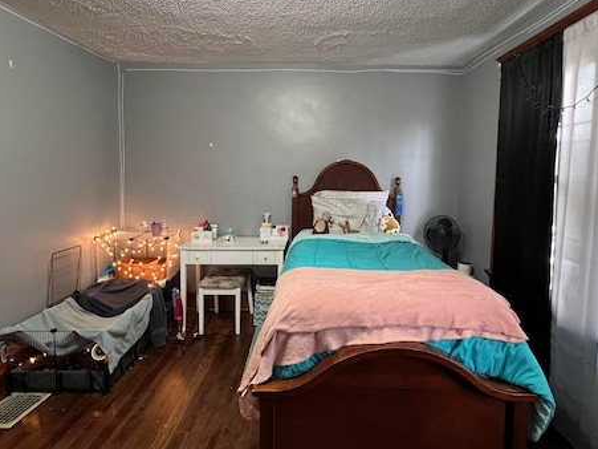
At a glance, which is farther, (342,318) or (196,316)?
(196,316)

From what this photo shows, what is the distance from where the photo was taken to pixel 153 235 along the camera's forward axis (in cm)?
346

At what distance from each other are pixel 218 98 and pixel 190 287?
1.88 metres

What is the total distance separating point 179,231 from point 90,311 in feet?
3.42

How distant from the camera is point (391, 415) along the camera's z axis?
1.48m

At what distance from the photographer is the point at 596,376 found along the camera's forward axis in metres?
1.66

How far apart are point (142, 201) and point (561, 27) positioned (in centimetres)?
357

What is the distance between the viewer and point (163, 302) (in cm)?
302

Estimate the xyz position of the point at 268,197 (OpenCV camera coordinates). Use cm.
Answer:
(-30, -29, 353)

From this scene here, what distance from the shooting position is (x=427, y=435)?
149 centimetres

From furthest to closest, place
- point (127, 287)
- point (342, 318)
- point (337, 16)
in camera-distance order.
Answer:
1. point (127, 287)
2. point (337, 16)
3. point (342, 318)

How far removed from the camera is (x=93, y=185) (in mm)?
3130

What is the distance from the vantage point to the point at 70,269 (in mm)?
2941

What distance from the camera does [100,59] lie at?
311cm

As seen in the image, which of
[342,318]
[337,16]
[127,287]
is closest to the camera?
[342,318]

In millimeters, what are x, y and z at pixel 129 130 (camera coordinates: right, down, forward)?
(-1657, -934, 3474)

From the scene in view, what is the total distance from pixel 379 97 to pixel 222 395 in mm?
2808

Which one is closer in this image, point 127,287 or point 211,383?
point 211,383

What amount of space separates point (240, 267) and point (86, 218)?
140cm

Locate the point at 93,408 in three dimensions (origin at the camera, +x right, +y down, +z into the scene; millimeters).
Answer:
(-1186, 1051, 2212)

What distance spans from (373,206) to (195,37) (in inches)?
80.1

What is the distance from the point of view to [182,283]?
310 centimetres

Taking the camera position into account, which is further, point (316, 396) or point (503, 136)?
point (503, 136)
